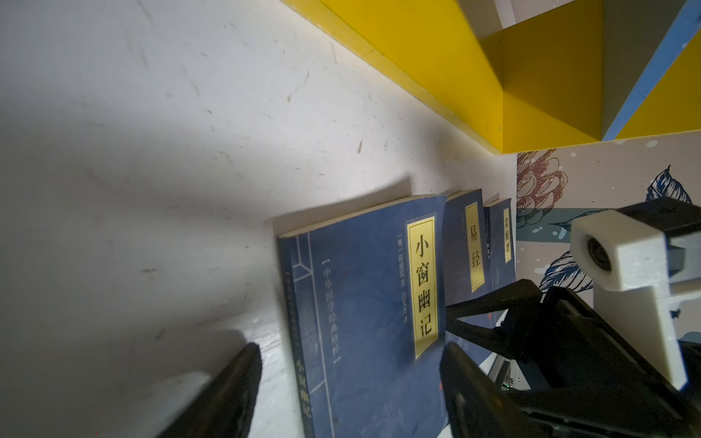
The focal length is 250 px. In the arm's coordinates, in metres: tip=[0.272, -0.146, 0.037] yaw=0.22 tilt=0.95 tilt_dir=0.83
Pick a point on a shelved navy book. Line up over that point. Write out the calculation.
Shelved navy book: at (359, 263)
Where the gripper would land: (311, 339)
Gap right in the image ≈ 0.028 m
Gap up in the image ≈ 0.028 m
Image right, in the arm's axes = (cos(yaw), sin(yaw)) = (cos(0.22), sin(0.22)) = (0.976, 0.218)
Image up, in the arm's axes = (-sin(yaw), cos(yaw)) = (-0.218, 0.976)
Move = gap right × image right + gap up × image up = 0.028 × (0.976, 0.218) + 0.028 × (-0.218, 0.976) = (0.021, 0.033) m
New position = tip + move = (0.272, -0.146) + (0.021, 0.033) = (0.293, -0.113) m
Distance to move = √(0.021² + 0.033²) = 0.039 m
Lined up before moving (within 0.02 m)? 0.039 ≥ 0.02, so no
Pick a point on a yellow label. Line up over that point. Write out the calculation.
Yellow label: at (422, 229)
Where the gripper would land: (311, 339)
Gap right in the image ≈ 0.087 m
Gap up in the image ≈ 0.043 m
Image right, in the arm's axes = (cos(yaw), sin(yaw)) = (cos(0.22), sin(0.22)) = (0.976, 0.218)
Image up, in the arm's axes = (-sin(yaw), cos(yaw)) = (-0.218, 0.976)
Move = gap right × image right + gap up × image up = 0.087 × (0.976, 0.218) + 0.043 × (-0.218, 0.976) = (0.076, 0.061) m
New position = tip + move = (0.272, -0.146) + (0.076, 0.061) = (0.348, -0.085) m
Distance to move = √(0.076² + 0.061²) = 0.097 m
Lined up before moving (within 0.02 m)? 0.097 ≥ 0.02, so no
